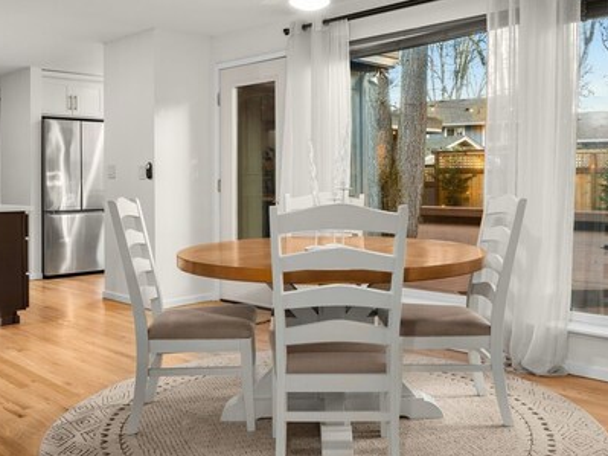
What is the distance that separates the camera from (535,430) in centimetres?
293

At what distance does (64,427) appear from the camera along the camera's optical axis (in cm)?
304

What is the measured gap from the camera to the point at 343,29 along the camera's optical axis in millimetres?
4883

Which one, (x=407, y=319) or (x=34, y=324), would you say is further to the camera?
(x=34, y=324)

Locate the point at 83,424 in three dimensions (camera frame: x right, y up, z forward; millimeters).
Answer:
(-985, -877, 3076)

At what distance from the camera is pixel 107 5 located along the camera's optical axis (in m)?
5.01

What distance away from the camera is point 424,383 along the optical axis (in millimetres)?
3647

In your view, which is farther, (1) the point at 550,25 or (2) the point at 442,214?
(2) the point at 442,214

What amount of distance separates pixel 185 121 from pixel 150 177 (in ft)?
1.92

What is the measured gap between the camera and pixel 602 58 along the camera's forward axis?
150 inches

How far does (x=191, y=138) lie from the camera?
19.8 feet

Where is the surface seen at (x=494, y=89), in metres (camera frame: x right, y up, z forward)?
(1.13, 0.82, 4.00)

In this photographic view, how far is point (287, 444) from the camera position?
9.25 feet

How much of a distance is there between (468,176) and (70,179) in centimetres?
480

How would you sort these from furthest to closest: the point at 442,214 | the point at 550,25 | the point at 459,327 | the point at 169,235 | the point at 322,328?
the point at 169,235
the point at 442,214
the point at 550,25
the point at 459,327
the point at 322,328

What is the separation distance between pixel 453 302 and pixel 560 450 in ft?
6.15

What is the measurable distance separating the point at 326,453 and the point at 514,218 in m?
1.29

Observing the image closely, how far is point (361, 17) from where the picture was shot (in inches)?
188

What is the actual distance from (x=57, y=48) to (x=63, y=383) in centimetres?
391

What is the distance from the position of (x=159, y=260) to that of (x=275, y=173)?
49.3 inches

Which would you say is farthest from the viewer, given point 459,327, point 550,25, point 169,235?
point 169,235

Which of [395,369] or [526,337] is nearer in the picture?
[395,369]

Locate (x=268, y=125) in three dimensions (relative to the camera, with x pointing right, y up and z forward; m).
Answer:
(-0.29, 0.86, 5.75)
